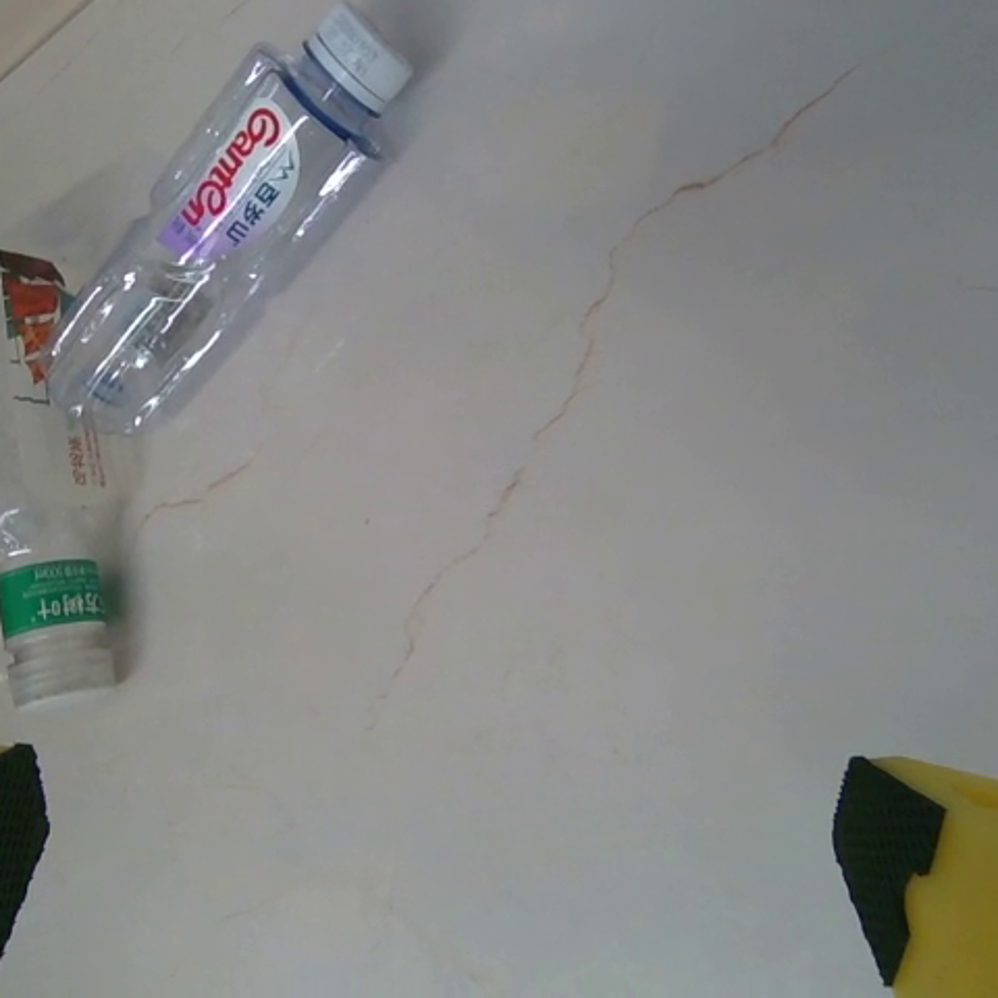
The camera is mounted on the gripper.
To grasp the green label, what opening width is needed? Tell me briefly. A grasp on the green label requires a jaw opening of about 2.5 cm.
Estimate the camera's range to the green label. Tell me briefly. The camera is separated from the green label by 33.2 cm.
